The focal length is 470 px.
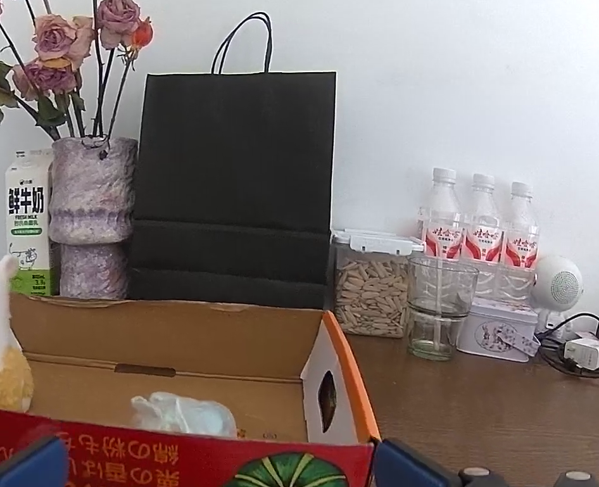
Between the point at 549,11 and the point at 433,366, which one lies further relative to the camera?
the point at 549,11

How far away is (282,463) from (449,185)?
53.2 cm

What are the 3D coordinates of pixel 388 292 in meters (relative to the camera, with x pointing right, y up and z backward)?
(0.112, -0.059, -0.585)

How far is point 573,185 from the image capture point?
2.155 feet

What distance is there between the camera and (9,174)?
60.5 centimetres

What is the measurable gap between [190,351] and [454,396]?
0.848ft

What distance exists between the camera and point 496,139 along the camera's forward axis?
66.0 centimetres

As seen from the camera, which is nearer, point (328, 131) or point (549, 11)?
point (328, 131)

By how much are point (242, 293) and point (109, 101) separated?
0.345 meters

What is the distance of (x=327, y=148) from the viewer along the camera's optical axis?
56.1 cm

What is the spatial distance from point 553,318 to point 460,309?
21.0cm

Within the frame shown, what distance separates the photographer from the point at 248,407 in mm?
361

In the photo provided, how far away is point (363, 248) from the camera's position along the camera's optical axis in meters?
0.576

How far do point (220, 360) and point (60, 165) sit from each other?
376 millimetres

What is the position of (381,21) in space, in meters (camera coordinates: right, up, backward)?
(0.133, 0.338, -0.653)

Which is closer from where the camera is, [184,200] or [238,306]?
[238,306]

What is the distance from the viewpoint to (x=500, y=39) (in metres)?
0.643

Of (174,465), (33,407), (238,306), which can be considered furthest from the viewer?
(238,306)

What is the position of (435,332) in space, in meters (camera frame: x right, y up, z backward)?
(0.164, -0.100, -0.540)

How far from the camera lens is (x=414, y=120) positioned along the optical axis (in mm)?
666

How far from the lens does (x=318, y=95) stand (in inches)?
21.95

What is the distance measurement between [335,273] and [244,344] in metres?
0.209

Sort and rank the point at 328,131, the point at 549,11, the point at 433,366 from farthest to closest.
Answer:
1. the point at 549,11
2. the point at 328,131
3. the point at 433,366
